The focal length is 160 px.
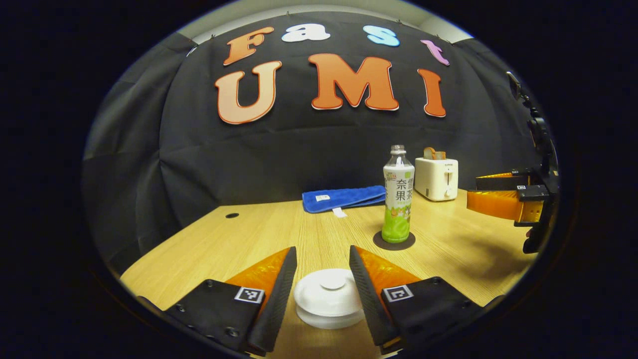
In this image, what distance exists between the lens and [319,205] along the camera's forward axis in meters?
0.563

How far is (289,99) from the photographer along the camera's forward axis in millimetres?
538

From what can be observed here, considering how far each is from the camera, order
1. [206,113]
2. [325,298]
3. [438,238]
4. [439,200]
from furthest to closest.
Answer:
[206,113]
[439,200]
[438,238]
[325,298]

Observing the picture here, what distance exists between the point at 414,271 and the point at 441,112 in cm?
73.8

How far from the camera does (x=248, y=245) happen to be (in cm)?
34.1

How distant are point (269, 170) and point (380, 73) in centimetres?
65.6

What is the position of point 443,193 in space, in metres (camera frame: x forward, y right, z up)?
(0.423, 0.422, -0.043)

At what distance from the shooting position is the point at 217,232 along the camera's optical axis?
1.314 ft

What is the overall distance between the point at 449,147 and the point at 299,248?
80.2cm

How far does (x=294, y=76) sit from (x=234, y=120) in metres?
0.319

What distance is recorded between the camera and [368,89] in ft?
1.674

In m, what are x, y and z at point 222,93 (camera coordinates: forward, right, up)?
(0.487, -0.417, 0.433)

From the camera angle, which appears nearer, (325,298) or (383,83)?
(325,298)

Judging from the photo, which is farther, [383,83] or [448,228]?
[383,83]

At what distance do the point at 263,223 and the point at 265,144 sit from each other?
0.338m

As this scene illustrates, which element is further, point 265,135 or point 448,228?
point 265,135

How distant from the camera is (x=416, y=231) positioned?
1.033 feet

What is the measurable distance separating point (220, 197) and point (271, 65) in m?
0.698

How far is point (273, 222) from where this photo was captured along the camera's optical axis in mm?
484

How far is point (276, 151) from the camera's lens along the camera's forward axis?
603mm

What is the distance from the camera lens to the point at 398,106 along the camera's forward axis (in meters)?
0.523

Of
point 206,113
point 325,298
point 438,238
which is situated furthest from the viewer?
point 206,113

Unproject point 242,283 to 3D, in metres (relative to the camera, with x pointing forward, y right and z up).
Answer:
(0.079, -0.053, -0.078)
